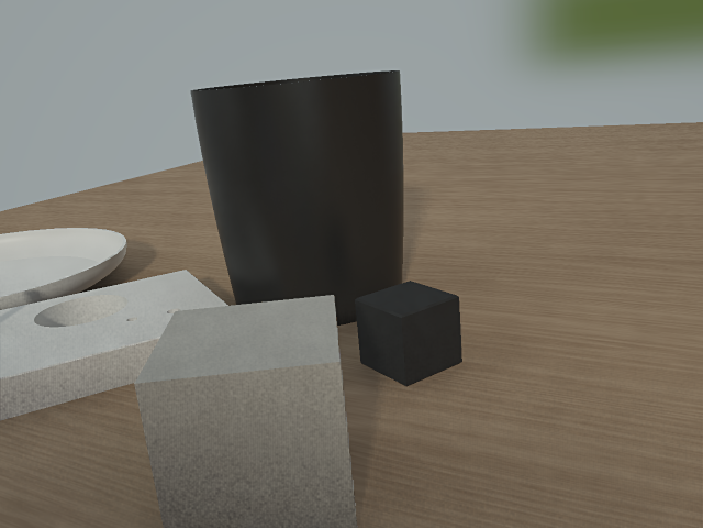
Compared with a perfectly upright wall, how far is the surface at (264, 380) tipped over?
Roughly 0°
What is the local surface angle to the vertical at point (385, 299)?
Roughly 90°
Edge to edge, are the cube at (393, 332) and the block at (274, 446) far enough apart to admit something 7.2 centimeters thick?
No
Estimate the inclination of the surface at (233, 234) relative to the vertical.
Roughly 4°
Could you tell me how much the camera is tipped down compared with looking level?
Roughly 17°
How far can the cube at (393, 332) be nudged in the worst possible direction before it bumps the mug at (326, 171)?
Roughly 3.5 centimeters
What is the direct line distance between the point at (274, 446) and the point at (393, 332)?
Roughly 8.6 centimeters
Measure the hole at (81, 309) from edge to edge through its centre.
Roughly 4.0 centimeters
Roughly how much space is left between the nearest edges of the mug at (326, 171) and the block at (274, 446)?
Roughly 8.8 centimeters
